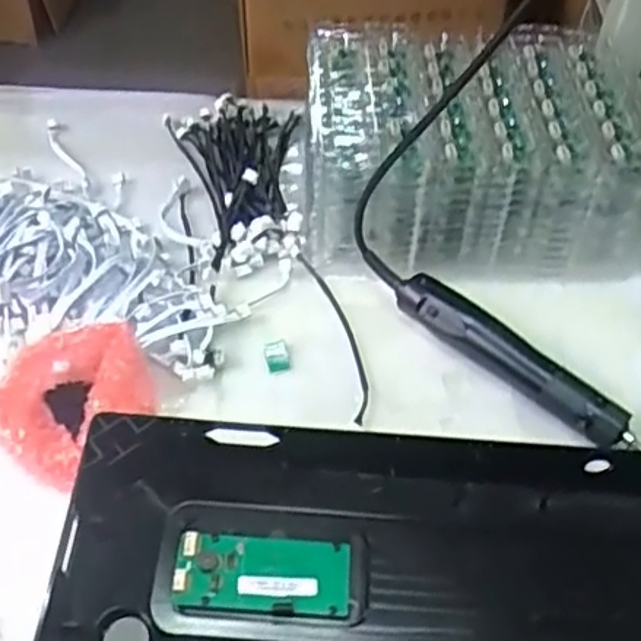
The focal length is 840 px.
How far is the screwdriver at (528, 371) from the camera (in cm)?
65.0
